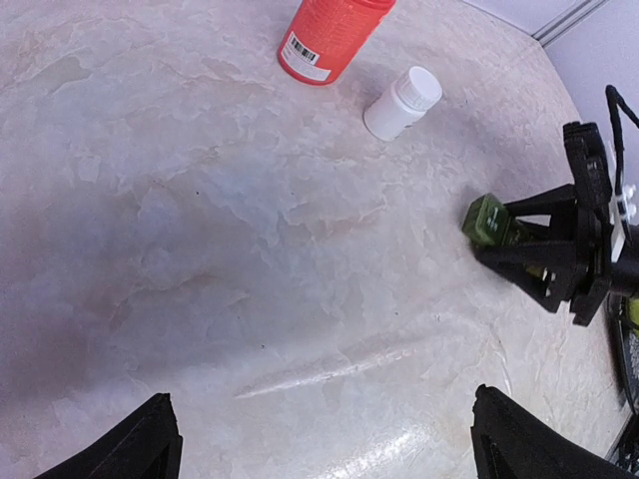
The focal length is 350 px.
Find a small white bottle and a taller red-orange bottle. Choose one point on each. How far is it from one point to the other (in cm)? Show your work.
Small white bottle: at (413, 94), depth ≈ 21.3 cm
Taller red-orange bottle: at (329, 30), depth ≈ 19.5 cm
Offset in the image plane ≈ 6.6 cm
Depth offset = 21.3 - 19.5 = 1.8 cm
Straight-line distance = √(offset in the image plane² + depth offset²) = √(6.6² + 1.8²) = 6.8 cm
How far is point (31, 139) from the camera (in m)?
0.153
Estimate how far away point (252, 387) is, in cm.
17.3
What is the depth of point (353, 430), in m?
0.188
